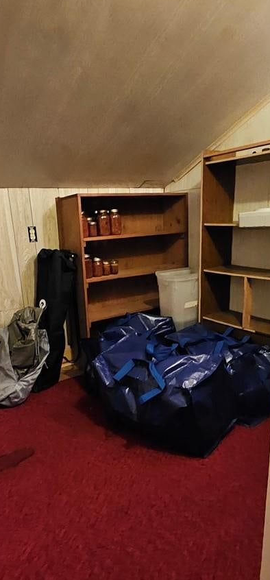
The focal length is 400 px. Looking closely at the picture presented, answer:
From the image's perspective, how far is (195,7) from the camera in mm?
1866

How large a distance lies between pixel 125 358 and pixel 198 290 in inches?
39.8

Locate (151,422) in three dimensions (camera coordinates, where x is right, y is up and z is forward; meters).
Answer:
(0.08, -0.64, 1.86)

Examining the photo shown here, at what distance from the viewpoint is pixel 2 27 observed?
1671 millimetres

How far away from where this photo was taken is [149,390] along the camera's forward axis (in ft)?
6.12

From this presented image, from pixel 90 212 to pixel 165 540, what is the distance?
216cm

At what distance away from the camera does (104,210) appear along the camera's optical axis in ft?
9.27

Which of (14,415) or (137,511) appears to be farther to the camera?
(14,415)

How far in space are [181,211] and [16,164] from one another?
128 cm

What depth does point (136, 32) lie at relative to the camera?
74.5 inches

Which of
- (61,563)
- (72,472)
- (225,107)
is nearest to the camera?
(61,563)

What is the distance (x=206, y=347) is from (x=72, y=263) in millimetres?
1037

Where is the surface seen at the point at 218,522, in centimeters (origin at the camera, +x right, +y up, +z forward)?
(32, -89, 144)

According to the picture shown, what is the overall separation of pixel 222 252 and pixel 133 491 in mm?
1858

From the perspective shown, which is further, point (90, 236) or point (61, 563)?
point (90, 236)

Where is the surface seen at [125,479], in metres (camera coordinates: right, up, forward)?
(-0.04, -0.85, 1.70)

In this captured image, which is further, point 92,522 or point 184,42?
point 184,42

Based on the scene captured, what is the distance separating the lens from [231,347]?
2.30 metres

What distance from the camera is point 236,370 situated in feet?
6.93

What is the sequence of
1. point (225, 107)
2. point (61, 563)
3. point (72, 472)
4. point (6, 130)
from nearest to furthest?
point (61, 563), point (72, 472), point (6, 130), point (225, 107)

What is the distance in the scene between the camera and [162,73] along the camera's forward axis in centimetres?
215

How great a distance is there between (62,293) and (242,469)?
152 cm

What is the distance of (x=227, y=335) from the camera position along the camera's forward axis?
2500 millimetres
